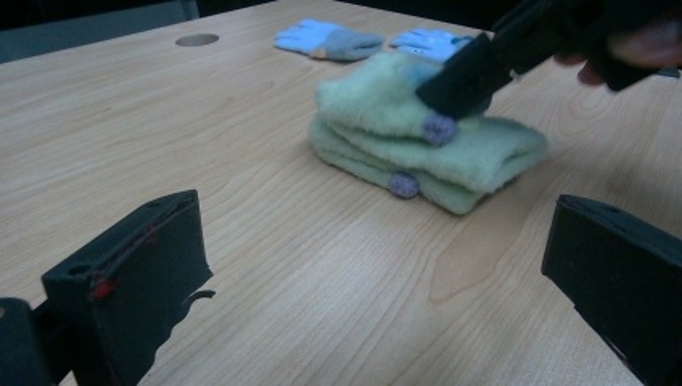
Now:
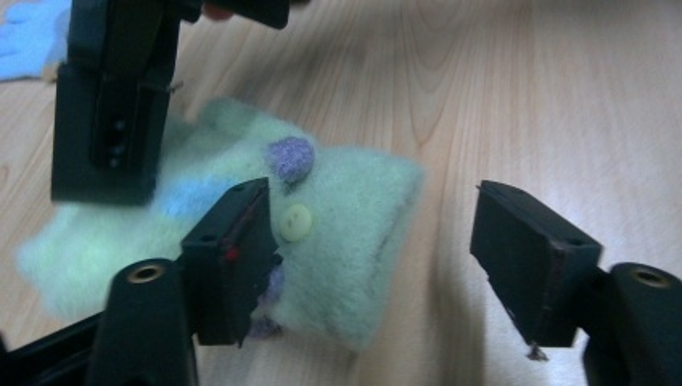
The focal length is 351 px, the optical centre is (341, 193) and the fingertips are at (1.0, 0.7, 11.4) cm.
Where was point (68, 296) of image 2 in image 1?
[336, 104]
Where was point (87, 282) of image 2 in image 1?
[349, 100]
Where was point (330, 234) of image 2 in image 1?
[468, 149]
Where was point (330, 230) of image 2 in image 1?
[468, 148]
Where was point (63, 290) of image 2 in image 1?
[336, 102]
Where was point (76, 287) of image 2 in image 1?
[343, 101]
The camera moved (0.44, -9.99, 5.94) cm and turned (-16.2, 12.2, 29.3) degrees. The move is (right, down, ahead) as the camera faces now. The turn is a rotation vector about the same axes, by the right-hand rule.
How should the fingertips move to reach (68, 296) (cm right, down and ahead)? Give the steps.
In image 1: (336, 104)
Lens distortion: small
With the camera's turn undone = (336, 104) rotated by (16.2, -12.2, -29.3) degrees = (179, 22)
Disparity in y = 22 − 296 = -274 px
Pixels from centre = 22 − 193 = -171 px
Depth = (focal length × move down − pixels from centre × move ahead) ÷ disparity = (351 × (-9.99) − (-171) × 5.94) ÷ (-274) = (-3506.49 − (-1015.74)) ÷ (-274) = -2490.75 ÷ (-274) = 9.1 cm
Right of the camera = (x − centre x) × depth ÷ focal length = (68 − 341) × 9.1 ÷ 351 = -7.1 cm
Down from the camera = (y − centre y) × depth ÷ focal length = (296 − 193) × 9.1 ÷ 351 = 2.7 cm
From the fingertips = (right, down, depth) − fingertips = (-7.1, 2.7, 9.1) − (1.0, 0.7, 11.4) = (-8.1, 2.0, -2.3) cm
Would closing now pinch that exact spot? no
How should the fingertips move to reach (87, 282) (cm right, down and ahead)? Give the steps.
In image 1: (349, 100)
Lens distortion: small
With the camera's turn undone = (349, 100) rotated by (16.2, -12.2, -29.3) degrees = (190, 11)
Disparity in y = 11 − 282 = -271 px
Pixels from centre = 11 − 193 = -182 px
Depth = (focal length × move down − pixels from centre × move ahead) ÷ disparity = (351 × (-9.99) − (-182) × 5.94) ÷ (-271) = (-3506.49 − (-1081.08)) ÷ (-271) = -2425.41 ÷ (-271) = 8.9 cm
Right of the camera = (x − centre x) × depth ÷ focal length = (87 − 341) × 8.9 ÷ 351 = -6.4 cm
Down from the camera = (y − centre y) × depth ÷ focal length = (282 − 193) × 8.9 ÷ 351 = 2.3 cm
From the fingertips = (right, down, depth) − fingertips = (-6.4, 2.3, 8.9) − (1.0, 0.7, 11.4) = (-7.4, 1.6, -2.5) cm
Would closing now pinch that exact spot? no
